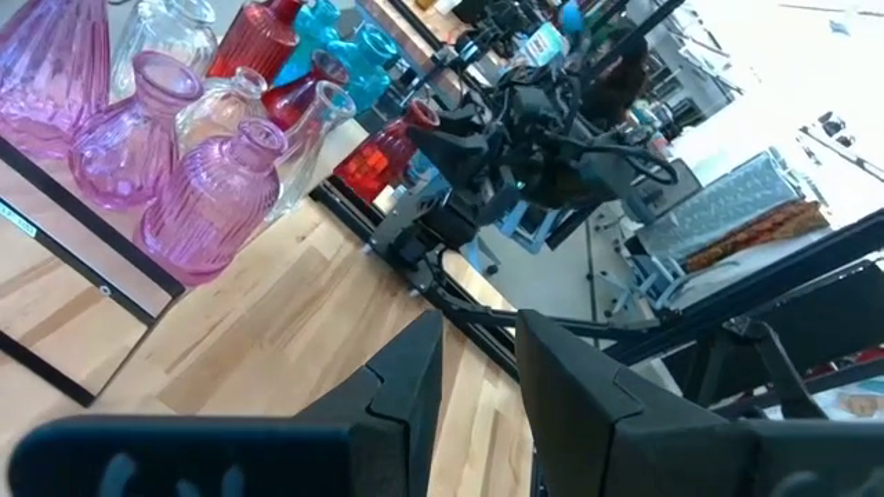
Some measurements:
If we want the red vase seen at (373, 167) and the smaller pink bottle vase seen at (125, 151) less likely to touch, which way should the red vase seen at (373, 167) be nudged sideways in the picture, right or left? right
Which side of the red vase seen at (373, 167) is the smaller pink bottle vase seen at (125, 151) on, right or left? left
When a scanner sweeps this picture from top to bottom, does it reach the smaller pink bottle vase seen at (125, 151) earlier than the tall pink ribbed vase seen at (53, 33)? no
